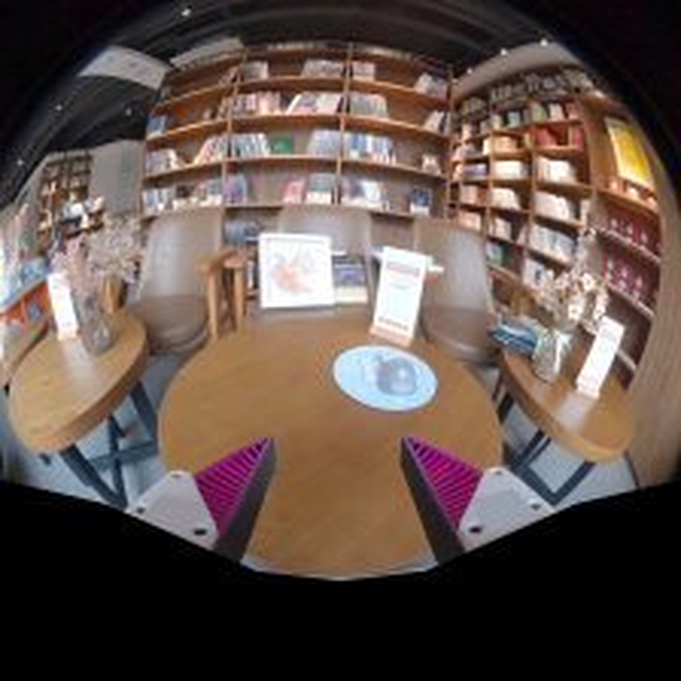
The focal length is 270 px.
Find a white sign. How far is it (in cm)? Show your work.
Position in the image: (399, 287)
Edge pixels: (378, 291), (417, 299)
Size in pixels = sqrt((417 - 378)^2 + (299 - 291)^2) = 40 px
Physical size: about 9.3 cm
Depth = focal length * physical size / size in pixels = 270 * 9.3 / 40 = 62.8 cm
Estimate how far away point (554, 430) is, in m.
0.398
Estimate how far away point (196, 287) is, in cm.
108.5
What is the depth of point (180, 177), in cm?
167.2
